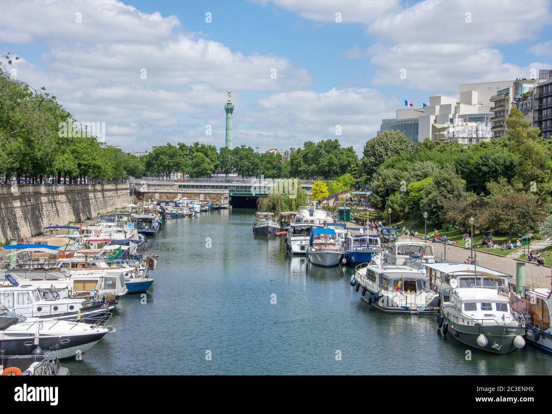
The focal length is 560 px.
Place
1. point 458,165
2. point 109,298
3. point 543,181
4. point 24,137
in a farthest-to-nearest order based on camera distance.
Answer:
point 458,165
point 543,181
point 24,137
point 109,298

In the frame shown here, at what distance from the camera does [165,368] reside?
22.7m

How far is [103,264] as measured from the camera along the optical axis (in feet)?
121

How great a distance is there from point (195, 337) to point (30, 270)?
10953mm

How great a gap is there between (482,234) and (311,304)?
2602cm

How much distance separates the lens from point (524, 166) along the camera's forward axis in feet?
190

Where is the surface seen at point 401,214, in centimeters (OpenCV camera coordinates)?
(1725, 98, 7706)

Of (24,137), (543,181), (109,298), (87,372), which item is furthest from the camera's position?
(543,181)

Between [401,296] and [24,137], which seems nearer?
[401,296]

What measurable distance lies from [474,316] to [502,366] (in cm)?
265

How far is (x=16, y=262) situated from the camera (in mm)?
34539

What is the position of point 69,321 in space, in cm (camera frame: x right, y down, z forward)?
(-879, 488, 2384)

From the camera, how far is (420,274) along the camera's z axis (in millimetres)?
32717

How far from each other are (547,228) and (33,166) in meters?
51.7

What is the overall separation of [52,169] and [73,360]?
48.3 meters

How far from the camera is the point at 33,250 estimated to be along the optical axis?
37.2 meters

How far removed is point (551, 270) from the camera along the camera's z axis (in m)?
35.3

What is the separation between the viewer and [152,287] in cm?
3922

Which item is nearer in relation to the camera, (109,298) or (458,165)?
(109,298)

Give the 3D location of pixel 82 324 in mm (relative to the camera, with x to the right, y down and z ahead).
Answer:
(-8231, 4989, 23831)

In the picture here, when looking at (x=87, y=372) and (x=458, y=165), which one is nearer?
(x=87, y=372)

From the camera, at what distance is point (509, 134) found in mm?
65783
